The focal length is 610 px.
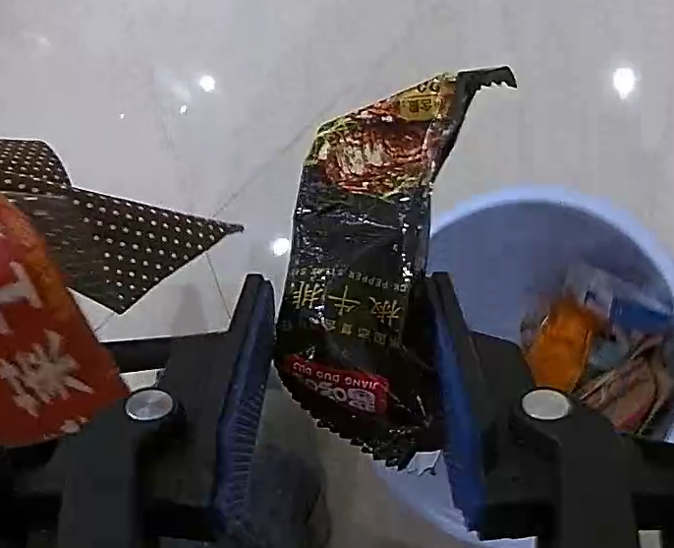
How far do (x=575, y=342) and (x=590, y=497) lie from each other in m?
0.525

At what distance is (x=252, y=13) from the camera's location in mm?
995

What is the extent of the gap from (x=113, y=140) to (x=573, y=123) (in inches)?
36.21

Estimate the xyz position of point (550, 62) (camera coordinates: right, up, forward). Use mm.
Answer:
(262, 249, 675)

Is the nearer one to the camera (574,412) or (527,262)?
(574,412)

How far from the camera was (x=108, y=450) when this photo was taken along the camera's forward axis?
0.253 feet

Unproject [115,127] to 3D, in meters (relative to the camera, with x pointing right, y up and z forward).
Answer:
(-0.467, 0.292, 1.188)

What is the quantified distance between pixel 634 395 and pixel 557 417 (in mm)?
485

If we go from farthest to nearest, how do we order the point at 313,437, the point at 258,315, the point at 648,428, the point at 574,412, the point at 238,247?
the point at 238,247 > the point at 313,437 > the point at 648,428 > the point at 258,315 > the point at 574,412

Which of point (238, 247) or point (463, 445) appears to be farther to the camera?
point (238, 247)

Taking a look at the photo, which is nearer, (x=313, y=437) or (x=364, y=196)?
(x=364, y=196)

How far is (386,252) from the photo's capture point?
0.121 m

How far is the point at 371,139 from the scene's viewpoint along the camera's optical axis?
0.129 m

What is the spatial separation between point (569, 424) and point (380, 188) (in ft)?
0.217

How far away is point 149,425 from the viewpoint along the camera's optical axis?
0.268ft

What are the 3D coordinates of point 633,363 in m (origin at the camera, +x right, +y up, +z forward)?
(0.263, -0.091, 0.501)

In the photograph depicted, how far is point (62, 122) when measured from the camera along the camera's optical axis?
134.2 cm

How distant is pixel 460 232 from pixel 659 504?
0.401 metres

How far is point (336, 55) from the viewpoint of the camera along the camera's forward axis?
0.871 metres

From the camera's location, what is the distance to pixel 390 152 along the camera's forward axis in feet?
0.416

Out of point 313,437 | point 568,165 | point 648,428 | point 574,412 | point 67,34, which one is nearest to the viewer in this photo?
point 574,412

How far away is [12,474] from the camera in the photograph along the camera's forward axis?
0.076 m

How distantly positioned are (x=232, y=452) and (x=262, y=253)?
0.824 metres
